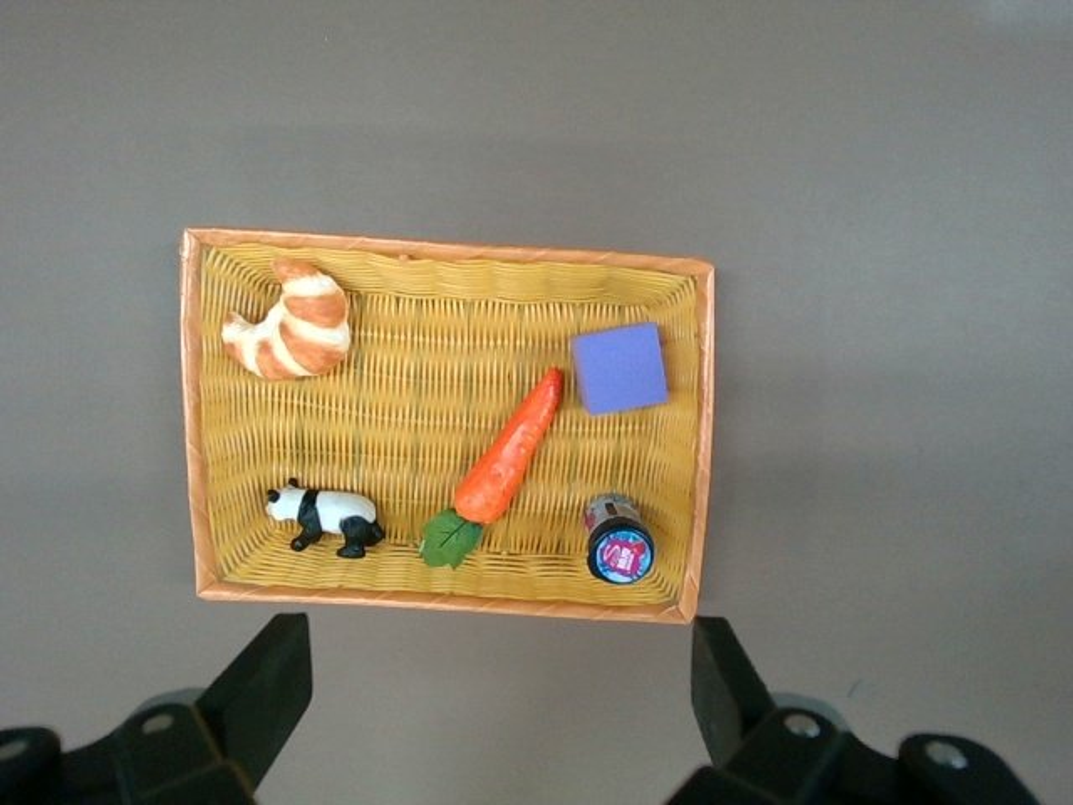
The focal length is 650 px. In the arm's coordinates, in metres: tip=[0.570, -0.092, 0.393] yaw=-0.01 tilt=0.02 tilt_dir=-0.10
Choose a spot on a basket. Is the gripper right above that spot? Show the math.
Basket: pixel (460, 326)
Going straight down, the gripper lands at: (520, 447)
Error right in the picture ~ -0.048 m
Error up in the picture ~ 0.099 m
Picture right, in the arm's axes = (cos(yaw), sin(yaw)) = (cos(-0.01), sin(-0.01)) = (1.000, -0.010)
Picture up, in the arm's axes = (-sin(yaw), cos(yaw)) = (0.010, 1.000)
Move = error right * picture right + error up * picture up = -0.048 * (1.000, -0.010) + 0.099 * (0.010, 1.000) = (-0.047, 0.099) m
New position = tip + move = (0.570, -0.092) + (-0.047, 0.099) = (0.523, 0.007) m
Length of the move = sqrt((-0.047)**2 + 0.099**2) = 0.110 m
Lined up (within 0.02 m)? 0.110 >= 0.02, so no
